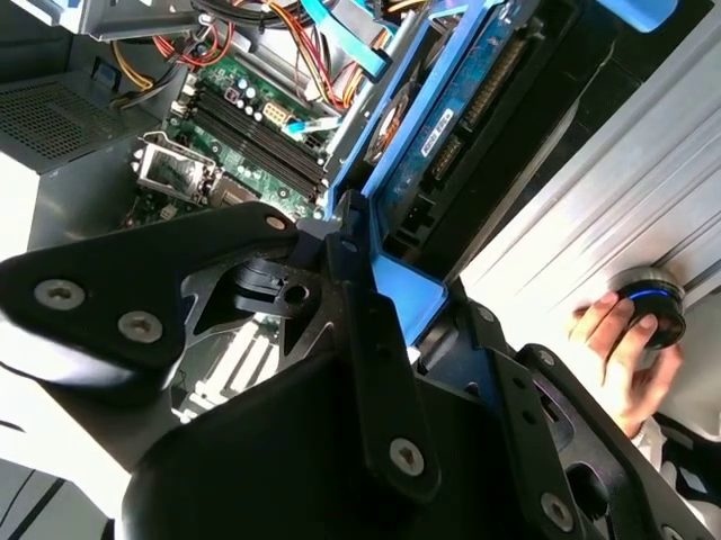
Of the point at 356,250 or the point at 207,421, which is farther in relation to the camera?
the point at 356,250

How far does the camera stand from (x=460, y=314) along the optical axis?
5.03 inches

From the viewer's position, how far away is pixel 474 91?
0.123m

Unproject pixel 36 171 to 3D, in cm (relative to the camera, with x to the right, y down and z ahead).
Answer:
(-21.8, -6.5, 29.9)

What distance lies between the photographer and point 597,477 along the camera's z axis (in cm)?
9.3

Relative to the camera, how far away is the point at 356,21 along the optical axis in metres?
0.347

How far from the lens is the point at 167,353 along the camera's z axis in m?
0.066

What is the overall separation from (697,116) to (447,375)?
0.368 metres

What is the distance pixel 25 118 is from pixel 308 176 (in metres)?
0.219

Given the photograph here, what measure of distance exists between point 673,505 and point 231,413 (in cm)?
8.5

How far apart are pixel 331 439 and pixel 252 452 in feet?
0.043

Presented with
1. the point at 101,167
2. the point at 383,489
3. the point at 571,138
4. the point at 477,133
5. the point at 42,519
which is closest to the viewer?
the point at 383,489

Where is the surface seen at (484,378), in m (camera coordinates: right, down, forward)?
(0.027, 0.024, 0.096)

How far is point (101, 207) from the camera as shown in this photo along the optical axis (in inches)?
16.23

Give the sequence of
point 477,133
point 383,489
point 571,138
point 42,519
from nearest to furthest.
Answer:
point 383,489
point 477,133
point 571,138
point 42,519

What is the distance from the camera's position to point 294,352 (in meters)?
0.105

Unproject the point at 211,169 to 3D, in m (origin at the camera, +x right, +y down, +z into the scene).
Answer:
(-0.141, -0.094, 0.426)

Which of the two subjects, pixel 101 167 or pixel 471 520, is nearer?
pixel 471 520

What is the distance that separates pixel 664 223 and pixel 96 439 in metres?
0.459

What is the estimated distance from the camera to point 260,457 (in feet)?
0.203

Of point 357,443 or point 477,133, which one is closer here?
point 357,443

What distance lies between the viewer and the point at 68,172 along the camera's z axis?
0.328 metres

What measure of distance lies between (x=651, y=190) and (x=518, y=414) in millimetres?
384
